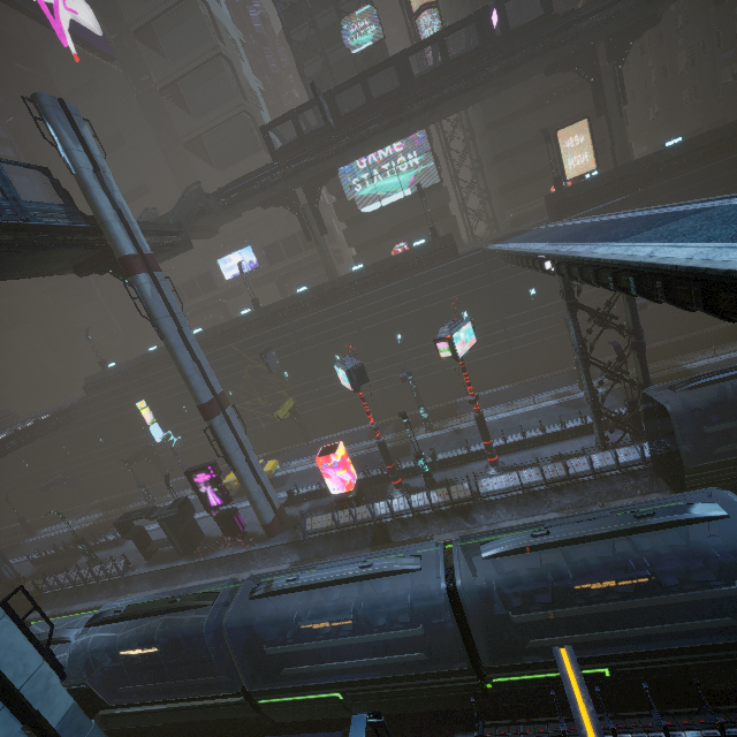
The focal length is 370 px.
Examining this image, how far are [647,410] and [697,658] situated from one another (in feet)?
32.0

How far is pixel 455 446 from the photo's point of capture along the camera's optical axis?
26.8m

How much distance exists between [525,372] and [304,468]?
2135 cm

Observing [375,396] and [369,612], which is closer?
[369,612]

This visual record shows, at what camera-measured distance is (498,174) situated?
37.3 meters

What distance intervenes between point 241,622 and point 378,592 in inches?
205

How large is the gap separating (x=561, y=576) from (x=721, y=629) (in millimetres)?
3905

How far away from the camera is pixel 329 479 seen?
2903cm

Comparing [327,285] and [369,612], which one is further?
[327,285]

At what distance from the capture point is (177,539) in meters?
26.0

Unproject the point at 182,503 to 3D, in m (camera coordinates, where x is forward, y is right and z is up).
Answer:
(25.92, -13.08, -9.52)

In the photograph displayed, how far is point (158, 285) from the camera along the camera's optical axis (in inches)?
826

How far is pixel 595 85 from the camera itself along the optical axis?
28.5 metres

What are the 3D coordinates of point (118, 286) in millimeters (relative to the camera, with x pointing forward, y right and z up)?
(52781, -35875, 11793)

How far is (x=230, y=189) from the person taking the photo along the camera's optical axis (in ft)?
103

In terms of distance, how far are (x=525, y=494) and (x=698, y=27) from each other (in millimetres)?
42929

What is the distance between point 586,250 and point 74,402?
49.4 m

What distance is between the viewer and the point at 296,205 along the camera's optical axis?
112 feet

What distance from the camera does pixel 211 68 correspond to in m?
42.4

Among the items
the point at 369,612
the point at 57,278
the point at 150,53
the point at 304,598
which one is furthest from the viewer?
the point at 57,278

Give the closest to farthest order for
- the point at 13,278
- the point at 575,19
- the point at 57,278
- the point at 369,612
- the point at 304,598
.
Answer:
the point at 369,612, the point at 304,598, the point at 13,278, the point at 575,19, the point at 57,278

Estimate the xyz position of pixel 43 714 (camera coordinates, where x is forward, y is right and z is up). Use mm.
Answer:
(11156, -9849, -10476)

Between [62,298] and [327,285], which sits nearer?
[327,285]
